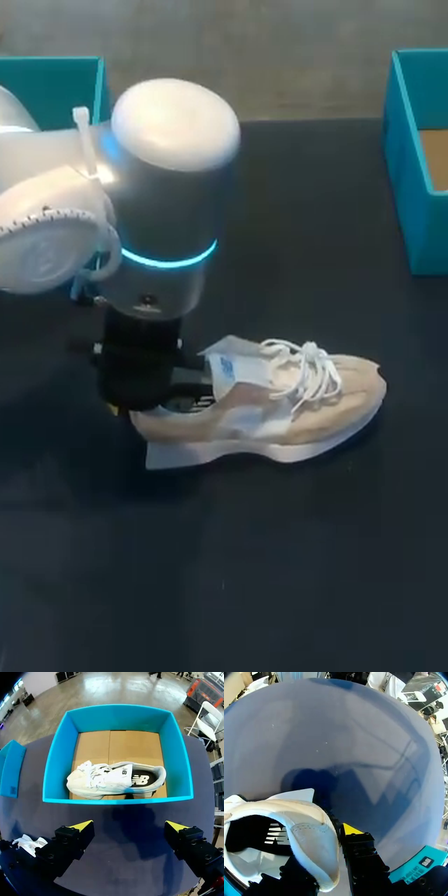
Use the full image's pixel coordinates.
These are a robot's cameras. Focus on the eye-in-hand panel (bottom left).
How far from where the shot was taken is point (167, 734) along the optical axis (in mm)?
283

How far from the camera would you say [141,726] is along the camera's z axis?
33.3cm

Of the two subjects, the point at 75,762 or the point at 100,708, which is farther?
the point at 75,762

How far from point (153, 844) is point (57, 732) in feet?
1.61

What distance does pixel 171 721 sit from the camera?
0.24 m

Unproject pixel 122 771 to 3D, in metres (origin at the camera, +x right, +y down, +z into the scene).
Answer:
(0.023, -0.029, 0.220)

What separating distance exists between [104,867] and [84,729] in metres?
0.56

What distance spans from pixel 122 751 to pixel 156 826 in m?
0.30

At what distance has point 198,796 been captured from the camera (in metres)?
0.30

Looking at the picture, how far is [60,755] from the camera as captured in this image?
0.27 meters

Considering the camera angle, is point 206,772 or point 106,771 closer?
point 106,771

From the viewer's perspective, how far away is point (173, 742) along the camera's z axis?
0.25 m

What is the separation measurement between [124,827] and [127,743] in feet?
1.01

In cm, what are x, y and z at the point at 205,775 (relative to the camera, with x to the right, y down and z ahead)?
(44.6, -4.8, 31.3)

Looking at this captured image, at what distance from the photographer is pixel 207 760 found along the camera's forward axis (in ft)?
1.07

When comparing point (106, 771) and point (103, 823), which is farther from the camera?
point (103, 823)

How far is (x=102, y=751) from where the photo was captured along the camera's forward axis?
0.36 metres
